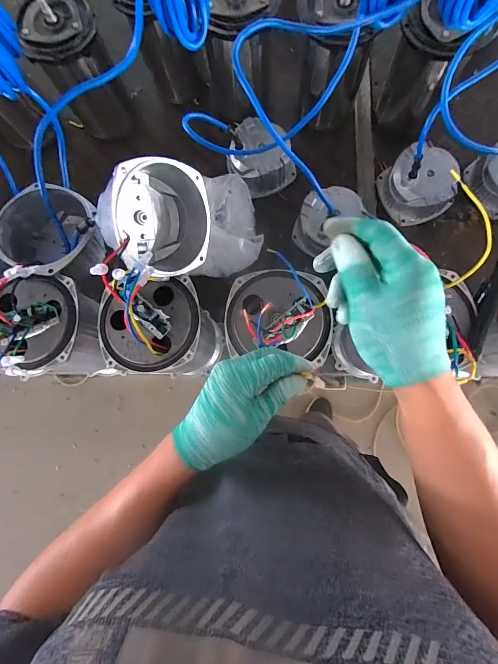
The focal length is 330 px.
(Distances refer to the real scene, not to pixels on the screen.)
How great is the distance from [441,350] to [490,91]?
0.75m

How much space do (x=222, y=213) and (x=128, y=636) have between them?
63.2cm

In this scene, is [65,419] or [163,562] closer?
[163,562]

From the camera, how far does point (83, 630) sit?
0.19 metres

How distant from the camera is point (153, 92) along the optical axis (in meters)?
0.73

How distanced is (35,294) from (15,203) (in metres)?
0.16

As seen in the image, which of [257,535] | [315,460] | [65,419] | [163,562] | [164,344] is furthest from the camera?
[65,419]

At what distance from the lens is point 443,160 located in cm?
60.6

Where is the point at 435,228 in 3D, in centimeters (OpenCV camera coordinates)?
(37.4, -20.8, 65.7)

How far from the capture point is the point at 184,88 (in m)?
0.71

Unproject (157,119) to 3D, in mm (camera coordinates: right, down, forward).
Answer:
(-219, -508, 780)

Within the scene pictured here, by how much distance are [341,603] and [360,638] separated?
2.3 centimetres

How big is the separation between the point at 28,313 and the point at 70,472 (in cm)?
153.3

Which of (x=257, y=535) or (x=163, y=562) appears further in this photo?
(x=257, y=535)

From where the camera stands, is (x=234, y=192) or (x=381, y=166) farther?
(x=381, y=166)

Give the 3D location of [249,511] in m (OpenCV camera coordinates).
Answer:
(0.000, 0.149, 0.271)

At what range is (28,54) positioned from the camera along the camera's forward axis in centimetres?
54.9

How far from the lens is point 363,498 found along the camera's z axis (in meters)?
0.30

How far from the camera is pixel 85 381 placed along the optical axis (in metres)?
1.57

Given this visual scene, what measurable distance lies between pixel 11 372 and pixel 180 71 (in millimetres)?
682

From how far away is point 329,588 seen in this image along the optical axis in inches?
8.27

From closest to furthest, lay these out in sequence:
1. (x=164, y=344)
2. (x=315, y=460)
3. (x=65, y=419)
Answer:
(x=315, y=460)
(x=164, y=344)
(x=65, y=419)

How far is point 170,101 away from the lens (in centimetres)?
72.8
